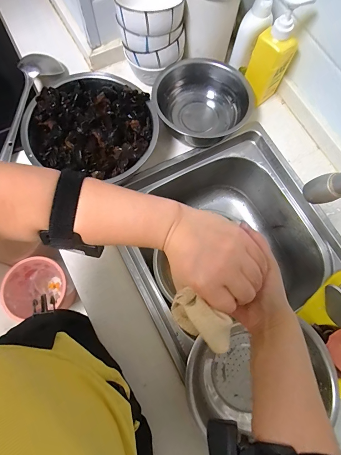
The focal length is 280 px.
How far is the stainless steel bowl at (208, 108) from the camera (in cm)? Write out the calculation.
Opposite edges: (151, 103), (254, 103)
True span: about 21.9 cm
Span in pixels = 254 - 151 = 103 px
Distance from the camera = focal length * true span / span in pixels = 280 * 21.9 / 103 = 59.5 cm
